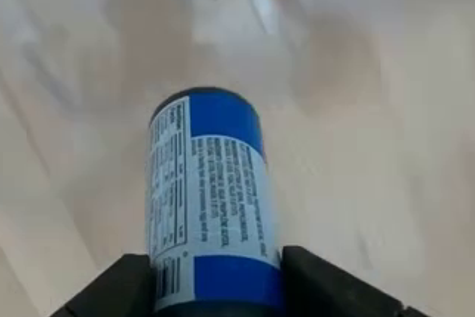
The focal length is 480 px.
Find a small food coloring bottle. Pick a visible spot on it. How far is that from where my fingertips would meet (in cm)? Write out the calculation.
Where the fingertips would meet: at (215, 264), depth ≈ 10.9 cm
Small food coloring bottle: at (211, 196), depth ≈ 10.3 cm
Forward = object depth - fingertip depth = 10.3 - 10.9 = -0.6 cm
Right of the fingertips ≈ -0.1 cm
Down from the fingertips ≈ -1.6 cm
Distance = sqrt(forward^2 + right^2 + down^2) = sqrt((-0.6)^2 + (-0.1)^2 + (-1.6)^2) = 1.7 cm
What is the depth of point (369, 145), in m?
0.266
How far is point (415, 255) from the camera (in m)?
0.290
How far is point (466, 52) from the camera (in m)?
0.251
